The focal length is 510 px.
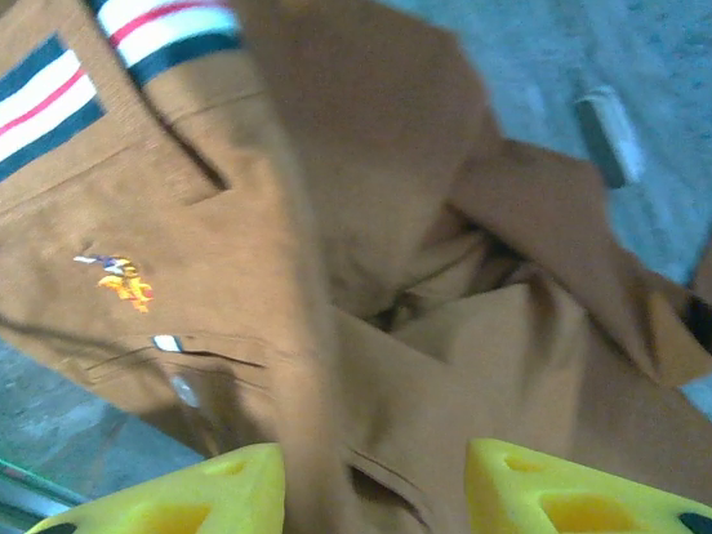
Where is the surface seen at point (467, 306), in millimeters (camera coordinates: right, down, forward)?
(66, 23, 299)

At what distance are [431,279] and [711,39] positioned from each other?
1.869ft

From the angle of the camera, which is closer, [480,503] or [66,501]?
[480,503]

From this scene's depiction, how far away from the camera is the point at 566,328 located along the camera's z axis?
0.38 metres

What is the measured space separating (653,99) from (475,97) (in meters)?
0.40

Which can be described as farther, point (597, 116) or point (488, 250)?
point (597, 116)

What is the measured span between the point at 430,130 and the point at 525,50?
219 millimetres

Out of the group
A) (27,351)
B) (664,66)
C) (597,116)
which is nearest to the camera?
(27,351)

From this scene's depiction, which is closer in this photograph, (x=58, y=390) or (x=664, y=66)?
(x=58, y=390)

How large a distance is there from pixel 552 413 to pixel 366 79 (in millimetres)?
272

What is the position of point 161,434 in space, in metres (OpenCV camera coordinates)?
(-0.099, 0.085, 0.256)

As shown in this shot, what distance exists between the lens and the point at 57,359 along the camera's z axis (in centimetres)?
21.3

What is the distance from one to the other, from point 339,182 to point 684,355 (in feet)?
1.44

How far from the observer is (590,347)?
481 millimetres

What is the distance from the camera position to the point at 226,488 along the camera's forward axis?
7.2 cm

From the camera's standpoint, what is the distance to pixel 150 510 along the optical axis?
7.0cm

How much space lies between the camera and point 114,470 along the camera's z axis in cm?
24.2

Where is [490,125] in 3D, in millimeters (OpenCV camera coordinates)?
(112, -117, 419)

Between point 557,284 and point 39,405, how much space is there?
0.35 metres

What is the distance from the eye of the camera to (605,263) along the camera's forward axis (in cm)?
46.0

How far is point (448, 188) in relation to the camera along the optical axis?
326 mm

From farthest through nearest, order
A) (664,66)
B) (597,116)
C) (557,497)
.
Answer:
(664,66) → (597,116) → (557,497)

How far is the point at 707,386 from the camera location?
627 mm
